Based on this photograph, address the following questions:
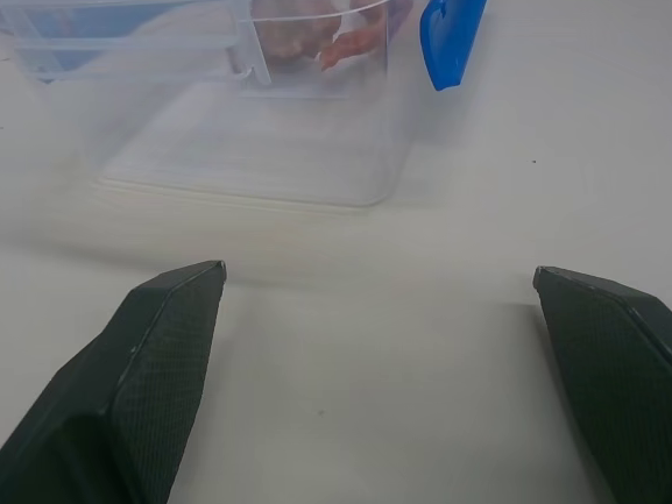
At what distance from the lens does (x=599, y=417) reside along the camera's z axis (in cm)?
7.3

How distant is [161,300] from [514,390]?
0.070 m

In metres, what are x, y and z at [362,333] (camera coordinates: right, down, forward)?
(0.006, 0.018, 0.103)

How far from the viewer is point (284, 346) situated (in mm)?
102

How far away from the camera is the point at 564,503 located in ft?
0.254

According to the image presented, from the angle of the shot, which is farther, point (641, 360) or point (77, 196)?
point (77, 196)

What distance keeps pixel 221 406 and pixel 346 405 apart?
25mm

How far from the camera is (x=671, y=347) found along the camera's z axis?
0.061 metres

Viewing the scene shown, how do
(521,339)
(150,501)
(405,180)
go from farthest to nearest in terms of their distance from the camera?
(405,180), (521,339), (150,501)

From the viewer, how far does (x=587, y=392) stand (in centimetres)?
7.6

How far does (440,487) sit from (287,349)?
0.041m

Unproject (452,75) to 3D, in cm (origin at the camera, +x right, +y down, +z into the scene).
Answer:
(3.6, -5.5, 14.1)

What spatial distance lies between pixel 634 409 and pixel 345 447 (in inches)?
1.94

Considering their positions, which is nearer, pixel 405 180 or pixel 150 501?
pixel 150 501

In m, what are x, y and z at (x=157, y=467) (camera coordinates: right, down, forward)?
(-0.026, 0.031, 0.066)

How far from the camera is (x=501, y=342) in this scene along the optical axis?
9.9 cm

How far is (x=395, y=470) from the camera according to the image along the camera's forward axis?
0.084 meters

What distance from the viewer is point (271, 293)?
0.113m

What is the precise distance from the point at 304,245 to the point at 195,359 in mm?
54

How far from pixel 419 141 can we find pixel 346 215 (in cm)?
4.0

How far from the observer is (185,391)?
2.98 inches

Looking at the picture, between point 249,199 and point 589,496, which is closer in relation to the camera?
point 589,496

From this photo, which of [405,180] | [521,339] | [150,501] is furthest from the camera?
[405,180]
